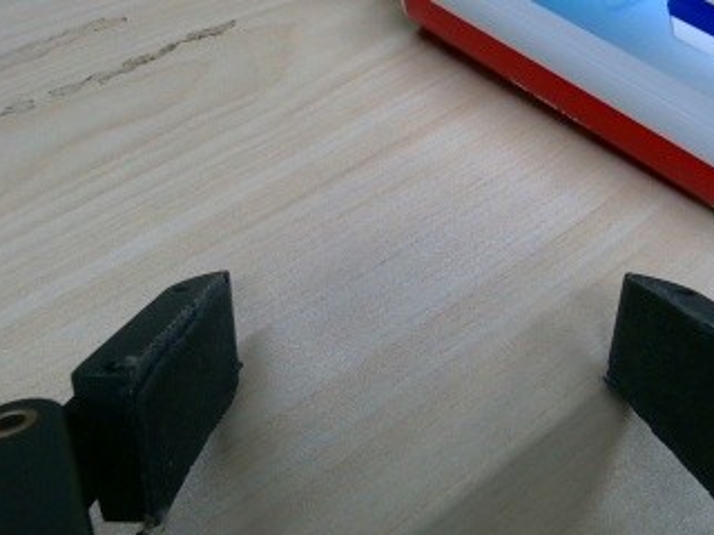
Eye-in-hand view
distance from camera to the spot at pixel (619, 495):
90 millimeters
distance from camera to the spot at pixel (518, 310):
108 millimeters
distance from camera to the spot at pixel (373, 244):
118 millimeters
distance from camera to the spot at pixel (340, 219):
122 millimeters
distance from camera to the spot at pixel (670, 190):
122 millimeters
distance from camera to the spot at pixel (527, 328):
106 millimeters
